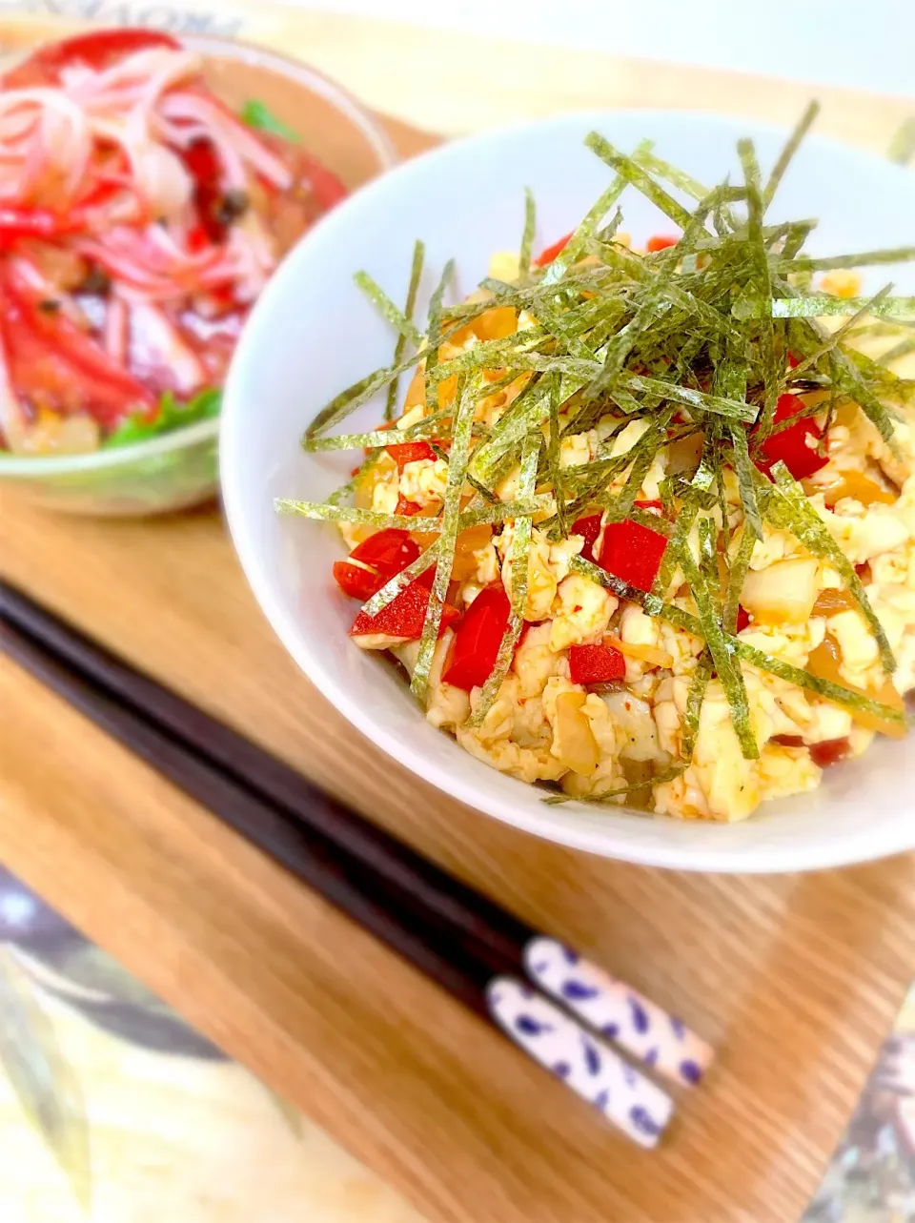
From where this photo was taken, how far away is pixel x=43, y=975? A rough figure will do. Roughly 0.28 metres
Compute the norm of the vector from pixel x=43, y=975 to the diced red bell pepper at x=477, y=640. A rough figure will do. Roughly 0.16 metres
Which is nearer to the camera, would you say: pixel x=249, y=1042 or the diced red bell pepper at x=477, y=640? The diced red bell pepper at x=477, y=640
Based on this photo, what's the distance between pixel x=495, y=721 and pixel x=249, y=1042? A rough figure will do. Roughly 0.10 metres
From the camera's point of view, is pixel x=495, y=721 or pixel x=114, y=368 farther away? Pixel x=114, y=368
